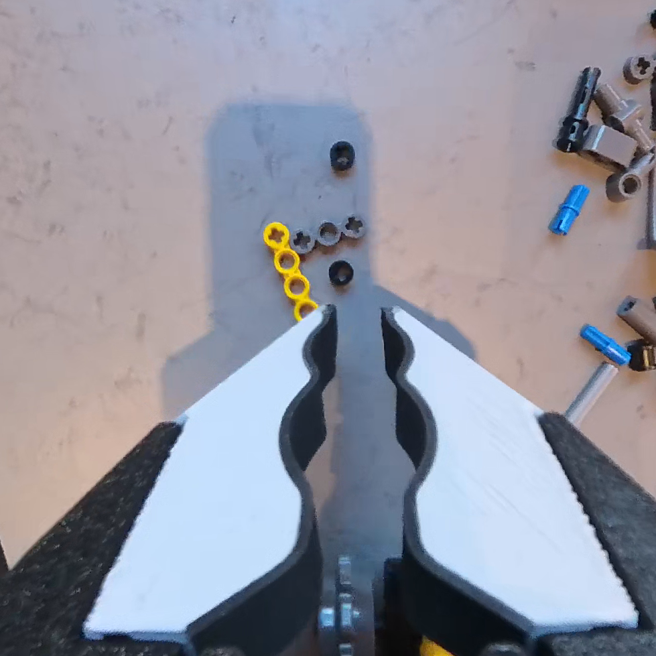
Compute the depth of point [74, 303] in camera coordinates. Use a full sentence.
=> From where the picture was taken, point [74, 303] is about 17 centimeters away.
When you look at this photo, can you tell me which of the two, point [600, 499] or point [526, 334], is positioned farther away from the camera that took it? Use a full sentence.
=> Of point [600, 499] and point [526, 334], the more distant from the viewpoint is point [526, 334].
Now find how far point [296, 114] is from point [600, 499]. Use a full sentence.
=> Taking depth into account, point [600, 499] and point [296, 114] are 14 centimeters apart.
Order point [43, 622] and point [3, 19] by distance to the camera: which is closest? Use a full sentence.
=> The nearer to the camera, of point [43, 622] and point [3, 19], is point [43, 622].
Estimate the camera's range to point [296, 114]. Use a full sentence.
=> In this image, the depth of point [296, 114] is roughly 17 centimeters.
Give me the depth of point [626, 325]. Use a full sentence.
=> The camera sees point [626, 325] at a depth of 17 centimeters.
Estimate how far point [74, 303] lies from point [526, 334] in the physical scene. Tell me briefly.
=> Straight-line distance, point [526, 334] to point [74, 303]: 14 centimeters.
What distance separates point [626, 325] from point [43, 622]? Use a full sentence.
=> Taking depth into account, point [626, 325] and point [43, 622] are 17 centimeters apart.
